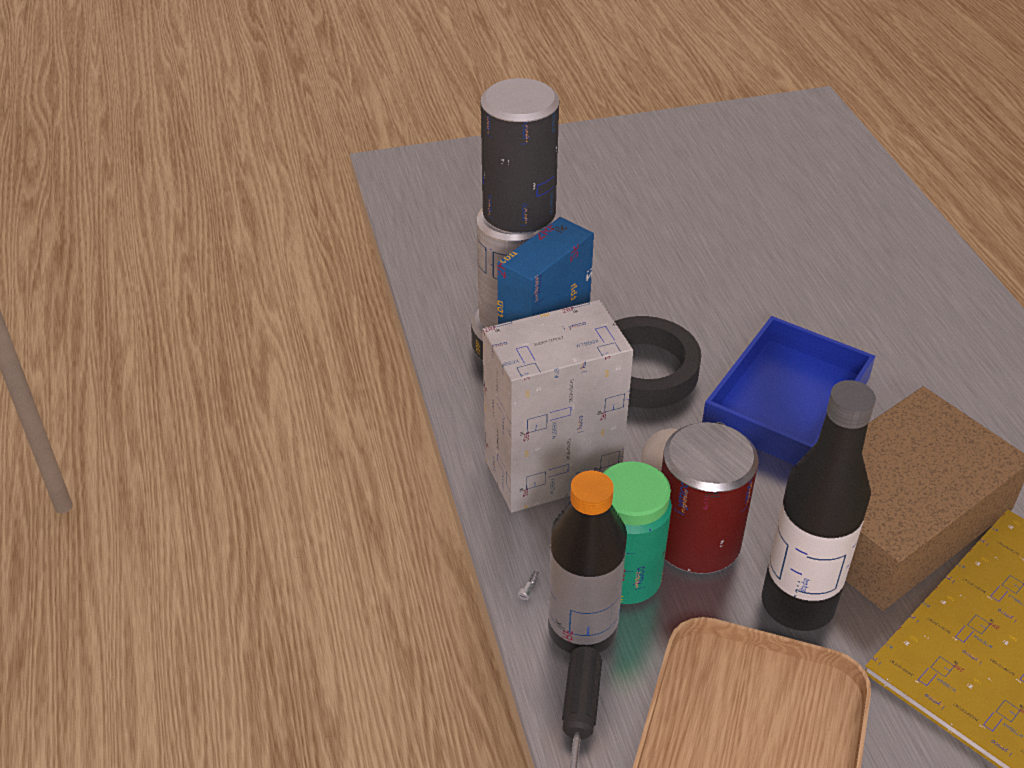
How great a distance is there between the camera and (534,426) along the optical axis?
3.292 feet

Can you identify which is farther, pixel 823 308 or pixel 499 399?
pixel 823 308

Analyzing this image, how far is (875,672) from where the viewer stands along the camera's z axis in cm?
94.0

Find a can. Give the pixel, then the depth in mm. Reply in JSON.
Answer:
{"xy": [708, 495], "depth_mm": 949}

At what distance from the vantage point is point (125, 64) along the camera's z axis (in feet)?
9.794

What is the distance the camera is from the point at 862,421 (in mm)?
839

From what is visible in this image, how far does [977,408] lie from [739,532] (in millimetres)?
318

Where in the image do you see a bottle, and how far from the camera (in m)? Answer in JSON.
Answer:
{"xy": [821, 516], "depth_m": 0.886}

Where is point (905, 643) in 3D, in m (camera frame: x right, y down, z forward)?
(0.306, 0.202, 0.959)

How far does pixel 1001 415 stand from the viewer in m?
1.154

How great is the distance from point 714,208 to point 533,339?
18.91 inches

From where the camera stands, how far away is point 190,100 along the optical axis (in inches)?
112.79

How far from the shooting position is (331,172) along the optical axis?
8.699 ft

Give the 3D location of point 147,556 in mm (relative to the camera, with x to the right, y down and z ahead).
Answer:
(-559, 265, 1896)

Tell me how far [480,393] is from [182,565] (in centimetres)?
89.2

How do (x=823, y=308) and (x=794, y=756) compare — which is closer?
(x=794, y=756)

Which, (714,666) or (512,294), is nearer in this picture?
(714,666)

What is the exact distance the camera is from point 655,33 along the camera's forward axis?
10.170 ft

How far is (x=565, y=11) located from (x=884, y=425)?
2.358 metres
